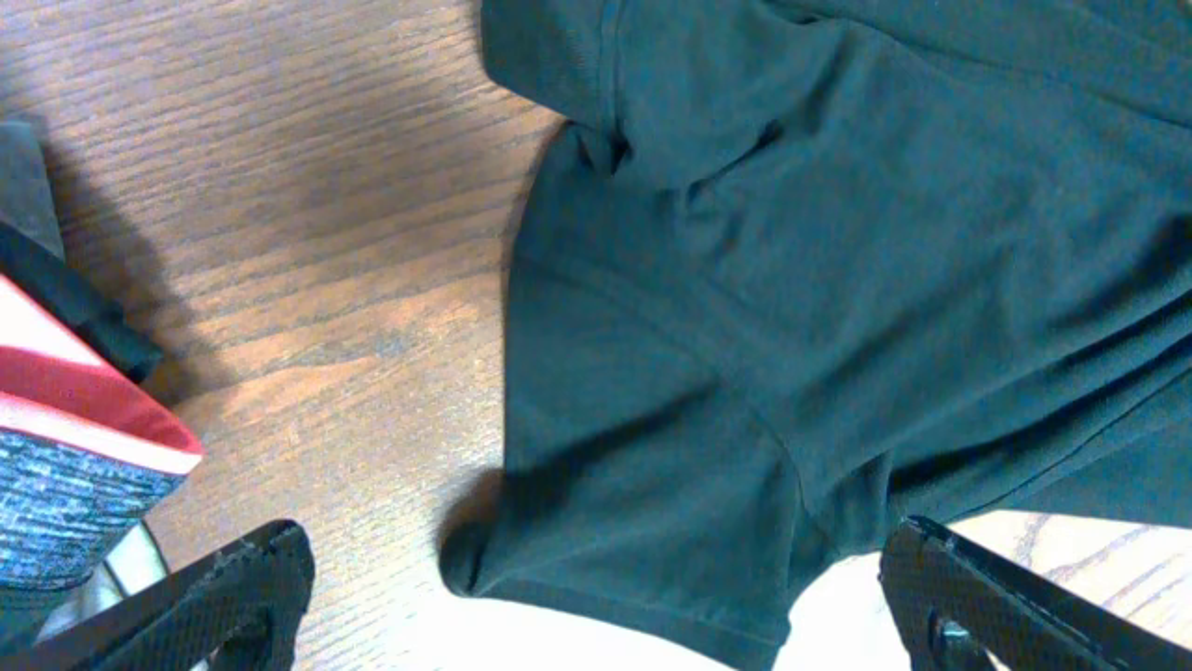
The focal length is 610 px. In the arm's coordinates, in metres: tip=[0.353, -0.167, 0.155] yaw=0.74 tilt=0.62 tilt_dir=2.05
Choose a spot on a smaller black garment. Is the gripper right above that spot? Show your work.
Smaller black garment: at (47, 280)
Spot straight below the gripper: (526, 469)
Error right in the image ≈ -0.151 m
Error up in the image ≈ 0.061 m
Image right, in the arm's axes = (cos(yaw), sin(yaw)) = (cos(0.74), sin(0.74)) = (0.738, 0.674)
Image up, in the arm's axes = (-sin(yaw), cos(yaw)) = (-0.674, 0.738)
Move = error right × image right + error up × image up = -0.151 × (0.738, 0.674) + 0.061 × (-0.674, 0.738) = (-0.153, -0.057) m
New position = tip + move = (0.353, -0.167) + (-0.153, -0.057) = (0.200, -0.224) m
Distance to move = √((-0.153)² + (-0.057)²) = 0.163 m
Lined up (within 0.02 m)? 0.163 ≥ 0.02, so no
